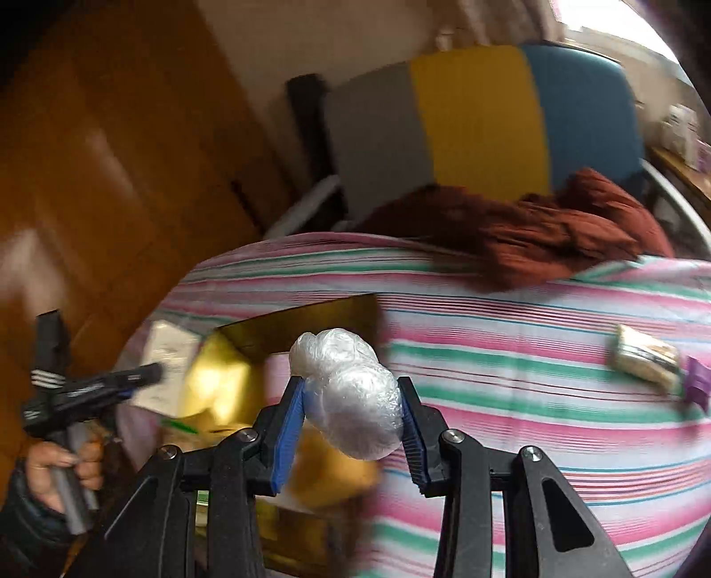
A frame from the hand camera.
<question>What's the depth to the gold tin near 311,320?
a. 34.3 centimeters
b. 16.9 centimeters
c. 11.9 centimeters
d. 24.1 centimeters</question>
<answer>a</answer>
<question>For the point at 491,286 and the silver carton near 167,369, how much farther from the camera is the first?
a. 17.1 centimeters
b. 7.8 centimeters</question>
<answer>b</answer>
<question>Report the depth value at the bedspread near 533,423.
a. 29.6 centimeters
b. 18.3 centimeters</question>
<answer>b</answer>
